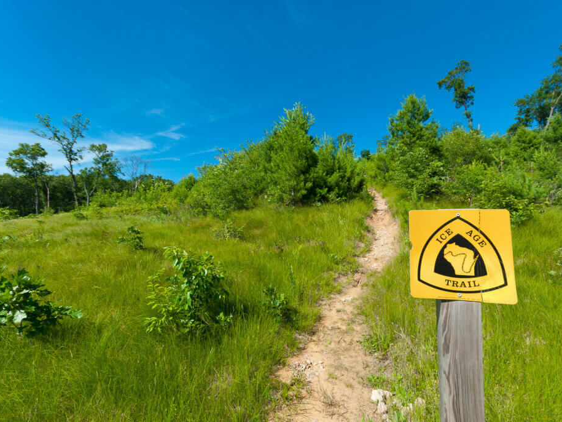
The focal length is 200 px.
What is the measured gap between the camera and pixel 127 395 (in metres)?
1.79

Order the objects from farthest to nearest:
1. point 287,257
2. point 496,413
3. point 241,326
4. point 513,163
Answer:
1. point 513,163
2. point 287,257
3. point 241,326
4. point 496,413

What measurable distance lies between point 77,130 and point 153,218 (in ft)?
111

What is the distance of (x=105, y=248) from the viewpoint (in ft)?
15.6

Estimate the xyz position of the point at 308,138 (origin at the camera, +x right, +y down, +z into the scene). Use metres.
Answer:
(1.28, -3.46, 9.48)

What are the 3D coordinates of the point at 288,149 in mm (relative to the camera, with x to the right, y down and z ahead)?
(350, -2944, 9495)

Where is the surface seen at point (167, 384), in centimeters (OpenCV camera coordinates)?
(-109, 166, 191)

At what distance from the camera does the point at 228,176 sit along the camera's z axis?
30.6ft

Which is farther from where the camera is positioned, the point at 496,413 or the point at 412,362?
the point at 412,362

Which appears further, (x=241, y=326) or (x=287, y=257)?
(x=287, y=257)

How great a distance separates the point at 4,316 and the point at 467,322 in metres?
3.91

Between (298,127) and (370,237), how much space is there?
6114mm

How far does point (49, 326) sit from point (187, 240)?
3.78 m

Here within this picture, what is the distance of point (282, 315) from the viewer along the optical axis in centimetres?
319

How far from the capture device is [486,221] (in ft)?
3.45

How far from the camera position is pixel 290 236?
6.40 metres

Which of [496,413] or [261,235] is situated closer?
[496,413]

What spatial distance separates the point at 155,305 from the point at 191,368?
0.81 m

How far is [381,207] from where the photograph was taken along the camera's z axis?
10.9m

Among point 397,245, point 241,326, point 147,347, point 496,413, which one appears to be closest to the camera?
point 496,413

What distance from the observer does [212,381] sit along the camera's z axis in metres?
2.02

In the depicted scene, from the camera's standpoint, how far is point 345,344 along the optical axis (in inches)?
111

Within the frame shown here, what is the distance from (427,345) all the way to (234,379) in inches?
88.9
